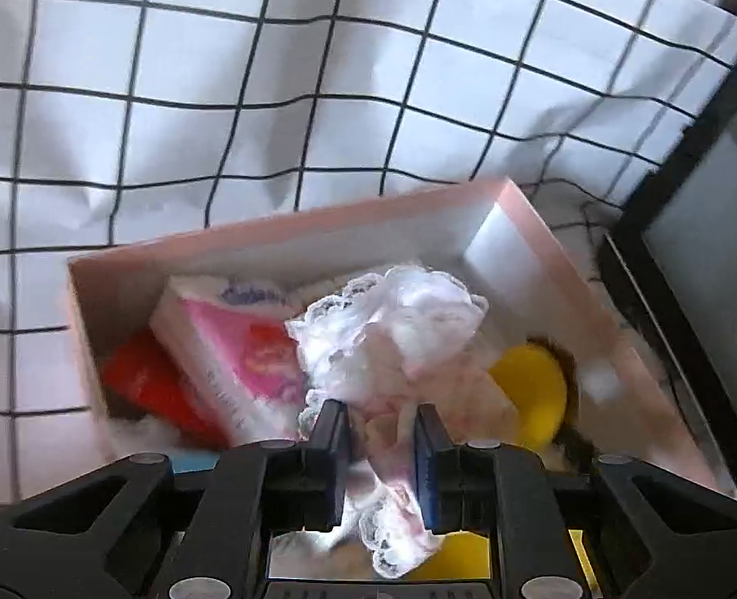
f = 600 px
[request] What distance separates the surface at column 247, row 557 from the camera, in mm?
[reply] 68 millimetres
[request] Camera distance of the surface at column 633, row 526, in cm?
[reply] 7.1 centimetres
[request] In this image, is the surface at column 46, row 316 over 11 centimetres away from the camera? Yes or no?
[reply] yes
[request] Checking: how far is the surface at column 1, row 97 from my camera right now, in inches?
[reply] 8.1 inches
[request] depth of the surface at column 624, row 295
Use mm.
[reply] 345 millimetres
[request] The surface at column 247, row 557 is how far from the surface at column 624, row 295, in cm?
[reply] 32.8 centimetres
